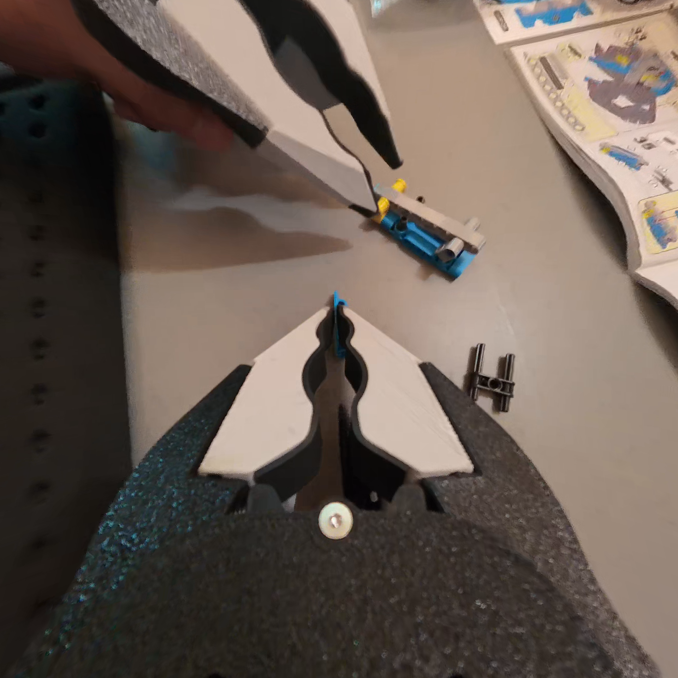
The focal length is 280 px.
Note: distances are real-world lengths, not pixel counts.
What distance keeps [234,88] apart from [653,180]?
0.230 m

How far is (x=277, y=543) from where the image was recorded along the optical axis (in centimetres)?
4.8

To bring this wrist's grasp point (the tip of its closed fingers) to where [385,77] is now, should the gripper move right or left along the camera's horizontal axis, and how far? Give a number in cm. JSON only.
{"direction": "right", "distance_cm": 3.4}

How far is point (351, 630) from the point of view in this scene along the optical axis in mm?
40

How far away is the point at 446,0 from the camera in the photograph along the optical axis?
221mm

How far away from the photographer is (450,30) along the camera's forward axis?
8.42 inches

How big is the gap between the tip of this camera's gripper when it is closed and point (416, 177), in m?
0.108

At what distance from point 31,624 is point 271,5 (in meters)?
0.257

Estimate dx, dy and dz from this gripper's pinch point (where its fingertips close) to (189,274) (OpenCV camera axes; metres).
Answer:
(-0.088, -0.023, 0.015)

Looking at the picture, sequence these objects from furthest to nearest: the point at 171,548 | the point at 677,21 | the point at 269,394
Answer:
1. the point at 677,21
2. the point at 269,394
3. the point at 171,548

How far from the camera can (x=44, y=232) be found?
150mm

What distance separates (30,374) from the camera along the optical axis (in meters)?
0.133

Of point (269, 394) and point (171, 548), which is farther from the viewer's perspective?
point (269, 394)

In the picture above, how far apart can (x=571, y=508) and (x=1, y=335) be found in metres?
0.289

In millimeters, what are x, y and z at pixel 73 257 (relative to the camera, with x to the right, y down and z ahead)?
(-139, -43, 149)

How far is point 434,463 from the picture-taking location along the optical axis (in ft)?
0.214

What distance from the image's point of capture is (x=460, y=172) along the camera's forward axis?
186mm

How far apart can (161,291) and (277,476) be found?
145 millimetres

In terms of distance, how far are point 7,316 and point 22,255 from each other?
33mm

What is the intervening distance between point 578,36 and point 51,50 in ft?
1.076

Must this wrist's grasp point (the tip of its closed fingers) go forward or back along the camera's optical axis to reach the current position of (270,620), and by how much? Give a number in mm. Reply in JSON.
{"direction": "back", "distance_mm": 112}

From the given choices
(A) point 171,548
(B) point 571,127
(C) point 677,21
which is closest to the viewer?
(A) point 171,548

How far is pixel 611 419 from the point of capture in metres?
0.150

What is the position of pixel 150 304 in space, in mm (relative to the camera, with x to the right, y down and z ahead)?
(-108, -20, 163)

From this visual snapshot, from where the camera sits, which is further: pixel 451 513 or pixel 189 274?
pixel 189 274

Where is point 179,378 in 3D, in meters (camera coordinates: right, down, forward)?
(-0.086, 0.021, 0.154)

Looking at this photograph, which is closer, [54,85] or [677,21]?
[54,85]
